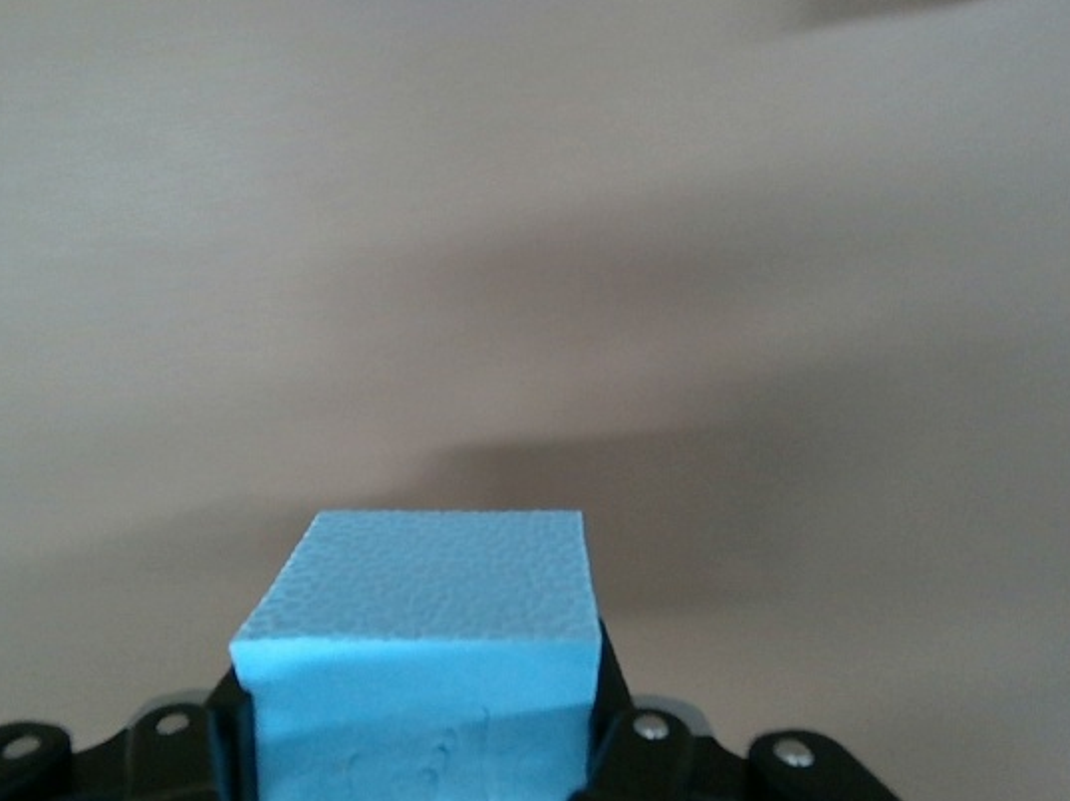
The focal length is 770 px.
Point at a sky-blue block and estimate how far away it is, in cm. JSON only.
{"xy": [417, 658], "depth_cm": 12.1}
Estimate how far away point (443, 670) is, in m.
0.121
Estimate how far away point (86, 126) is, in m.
0.223
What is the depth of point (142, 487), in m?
0.246
